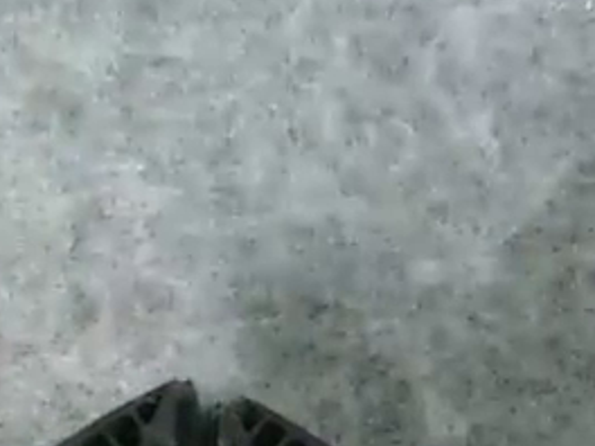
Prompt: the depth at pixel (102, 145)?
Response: About 0.143 m from the camera.

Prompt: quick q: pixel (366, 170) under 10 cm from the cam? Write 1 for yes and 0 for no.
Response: 0

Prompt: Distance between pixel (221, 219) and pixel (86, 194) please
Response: My estimate is 0.019 m.

